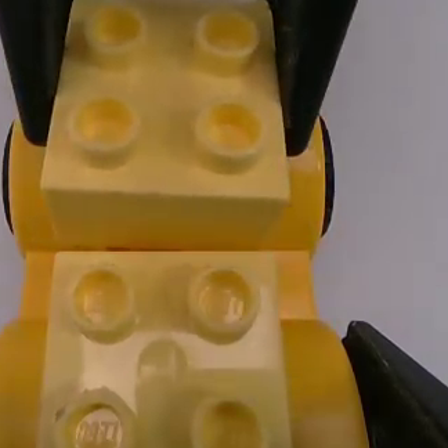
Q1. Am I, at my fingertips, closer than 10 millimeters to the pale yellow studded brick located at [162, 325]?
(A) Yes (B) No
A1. (B)

